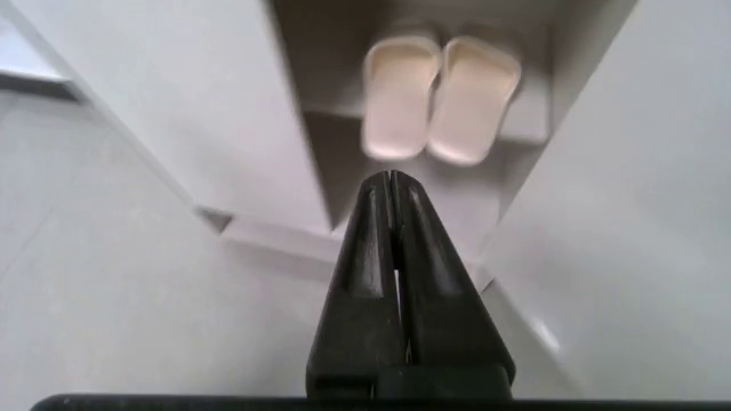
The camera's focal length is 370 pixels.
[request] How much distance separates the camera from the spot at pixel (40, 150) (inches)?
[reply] 39.1 in
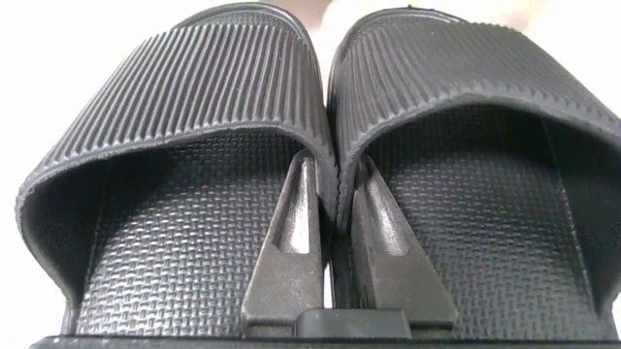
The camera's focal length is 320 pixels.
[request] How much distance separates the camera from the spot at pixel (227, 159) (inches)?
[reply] 6.7 in
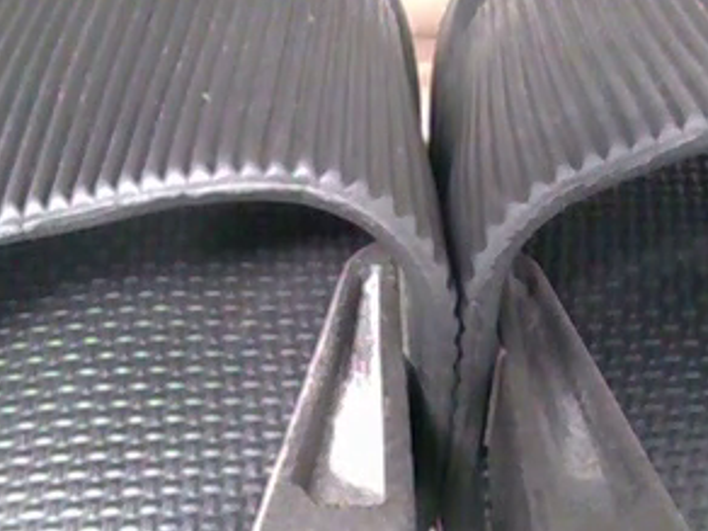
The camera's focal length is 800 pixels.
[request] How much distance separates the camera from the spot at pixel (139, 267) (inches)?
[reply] 6.0 in
